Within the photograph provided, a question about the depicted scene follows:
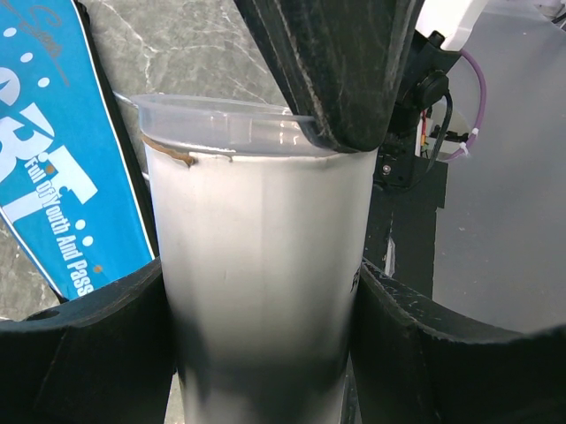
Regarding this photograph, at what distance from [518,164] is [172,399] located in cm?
49.5

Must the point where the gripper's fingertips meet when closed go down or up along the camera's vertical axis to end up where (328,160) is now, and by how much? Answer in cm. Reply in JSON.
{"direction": "up", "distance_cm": 3.0}

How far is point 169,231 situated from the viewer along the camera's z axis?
9.1 cm

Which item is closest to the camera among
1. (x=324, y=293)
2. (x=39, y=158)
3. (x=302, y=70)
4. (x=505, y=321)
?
(x=302, y=70)

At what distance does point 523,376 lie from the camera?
43 mm

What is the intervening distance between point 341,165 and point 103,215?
391mm

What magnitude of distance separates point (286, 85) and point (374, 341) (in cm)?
7.2

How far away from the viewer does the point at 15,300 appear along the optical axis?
1.268 feet

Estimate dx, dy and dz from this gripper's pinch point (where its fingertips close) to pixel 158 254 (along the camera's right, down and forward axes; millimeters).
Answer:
(-129, 27, 230)

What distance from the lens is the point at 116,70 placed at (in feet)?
1.709

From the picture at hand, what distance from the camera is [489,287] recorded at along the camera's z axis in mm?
382

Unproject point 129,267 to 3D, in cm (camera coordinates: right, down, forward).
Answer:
(-16.7, 5.8, 37.8)

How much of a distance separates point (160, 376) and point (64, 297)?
0.324 m

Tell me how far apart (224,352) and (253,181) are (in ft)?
0.167

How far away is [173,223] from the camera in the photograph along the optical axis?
0.290 ft

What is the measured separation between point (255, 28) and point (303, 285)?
6.0cm

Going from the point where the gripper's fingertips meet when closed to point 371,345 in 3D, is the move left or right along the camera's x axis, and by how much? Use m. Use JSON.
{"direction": "right", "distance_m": 0.032}

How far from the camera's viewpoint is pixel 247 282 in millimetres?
87

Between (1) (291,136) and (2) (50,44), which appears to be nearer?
(1) (291,136)

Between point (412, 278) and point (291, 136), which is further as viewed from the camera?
point (412, 278)

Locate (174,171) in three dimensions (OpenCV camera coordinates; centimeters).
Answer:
(-2.5, -1.0, 8.1)

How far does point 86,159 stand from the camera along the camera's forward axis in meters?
0.425

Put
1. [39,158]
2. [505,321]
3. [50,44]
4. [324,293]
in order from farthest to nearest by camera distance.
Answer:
[50,44]
[39,158]
[505,321]
[324,293]

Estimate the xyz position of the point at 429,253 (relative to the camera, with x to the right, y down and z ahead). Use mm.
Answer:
(170, 45, 396)

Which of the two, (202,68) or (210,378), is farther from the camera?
(202,68)

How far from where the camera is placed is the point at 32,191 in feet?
1.364

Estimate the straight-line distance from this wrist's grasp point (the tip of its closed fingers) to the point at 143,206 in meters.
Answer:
0.293
